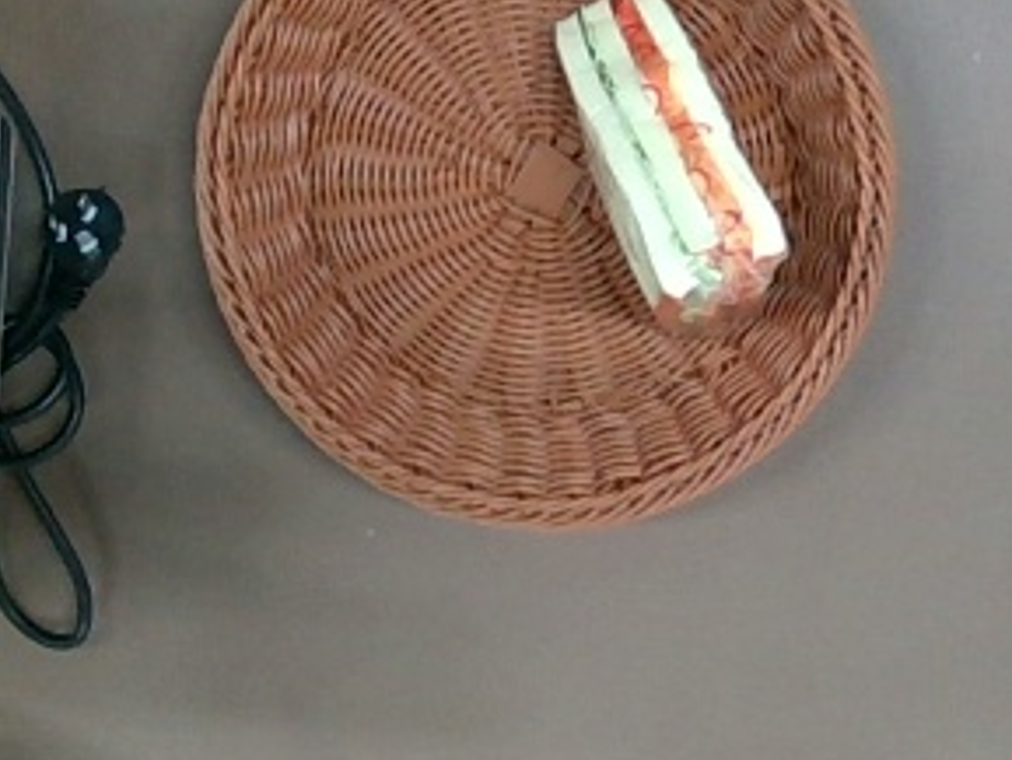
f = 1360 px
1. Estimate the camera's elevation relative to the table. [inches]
Around 24.1 inches
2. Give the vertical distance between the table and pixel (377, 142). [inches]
Around 0.6 inches
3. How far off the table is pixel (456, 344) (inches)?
Around 0.7 inches
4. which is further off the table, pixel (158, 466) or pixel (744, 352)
Pixel (744, 352)
